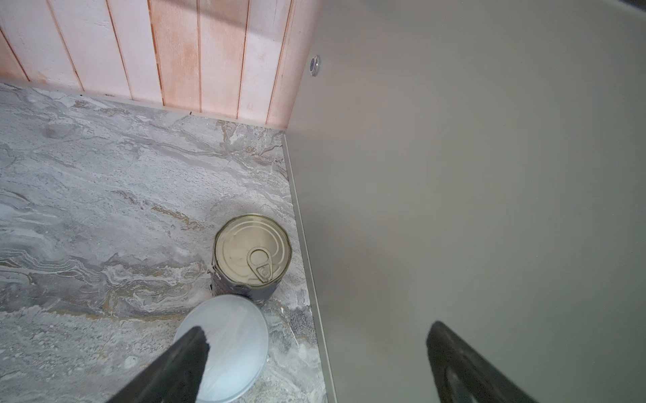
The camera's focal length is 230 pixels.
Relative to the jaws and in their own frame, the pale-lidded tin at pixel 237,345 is 6.4 centimeters left, 9.2 centimeters down and 6.0 centimeters forward.
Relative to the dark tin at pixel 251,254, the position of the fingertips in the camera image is lower.
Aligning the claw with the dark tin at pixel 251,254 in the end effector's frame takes 5.9 centimeters left and 4.5 centimeters down.
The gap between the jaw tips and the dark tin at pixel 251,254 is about 13.5 centimeters.
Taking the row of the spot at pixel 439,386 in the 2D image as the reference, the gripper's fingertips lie above it.
